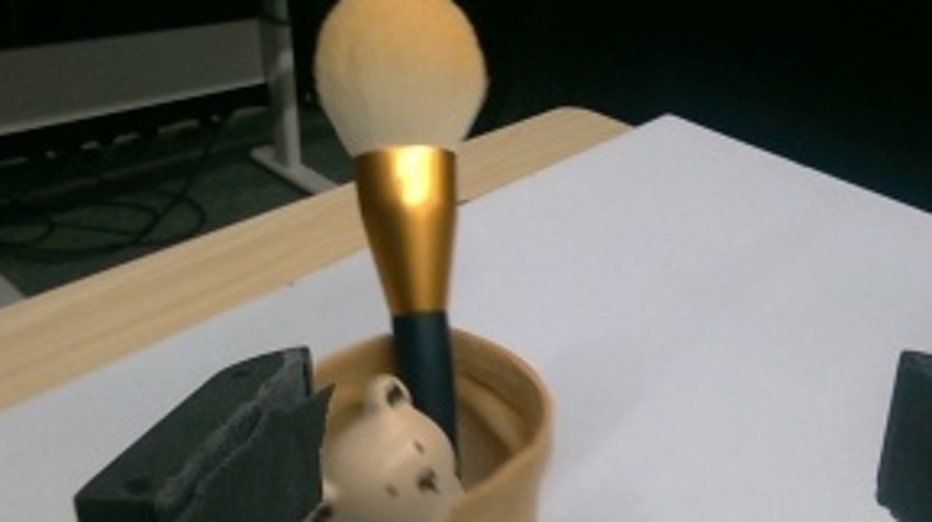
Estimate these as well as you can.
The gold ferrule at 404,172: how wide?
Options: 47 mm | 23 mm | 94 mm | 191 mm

23 mm

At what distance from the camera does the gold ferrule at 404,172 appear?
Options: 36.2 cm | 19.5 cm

19.5 cm

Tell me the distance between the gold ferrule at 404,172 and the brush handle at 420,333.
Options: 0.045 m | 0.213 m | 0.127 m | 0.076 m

0.045 m

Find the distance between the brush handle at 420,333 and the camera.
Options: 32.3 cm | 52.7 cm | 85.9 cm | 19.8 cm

19.8 cm

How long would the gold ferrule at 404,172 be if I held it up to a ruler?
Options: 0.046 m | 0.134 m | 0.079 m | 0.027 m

0.046 m

